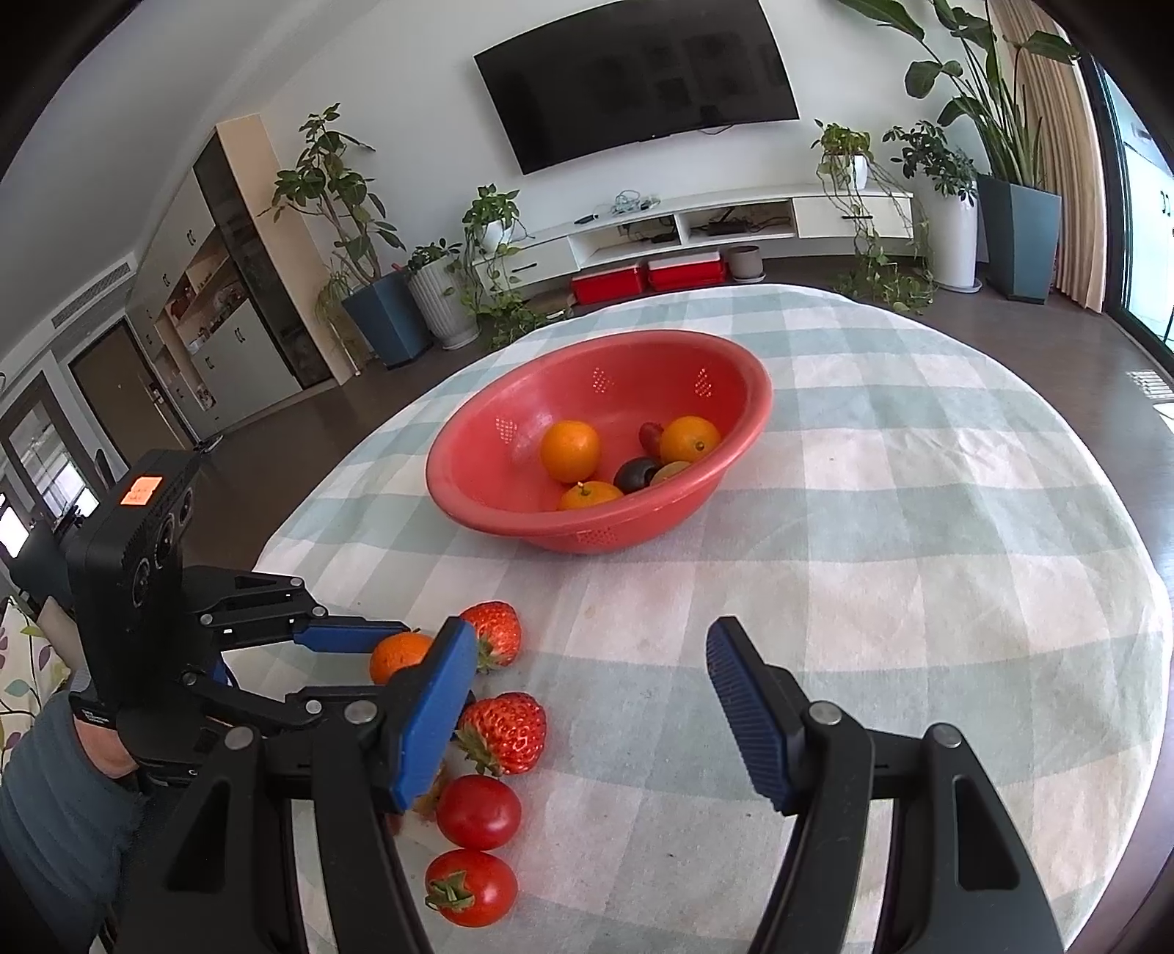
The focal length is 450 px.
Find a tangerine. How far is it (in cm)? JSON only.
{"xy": [569, 452], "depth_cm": 26.4}
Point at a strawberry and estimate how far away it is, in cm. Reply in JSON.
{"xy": [503, 730], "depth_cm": 14.9}
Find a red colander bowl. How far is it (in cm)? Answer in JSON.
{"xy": [491, 481], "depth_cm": 27.5}
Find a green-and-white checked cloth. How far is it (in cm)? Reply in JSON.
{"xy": [919, 541], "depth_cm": 17.4}
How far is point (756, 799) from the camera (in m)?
0.127
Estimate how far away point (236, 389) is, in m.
3.155
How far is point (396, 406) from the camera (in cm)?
199.2
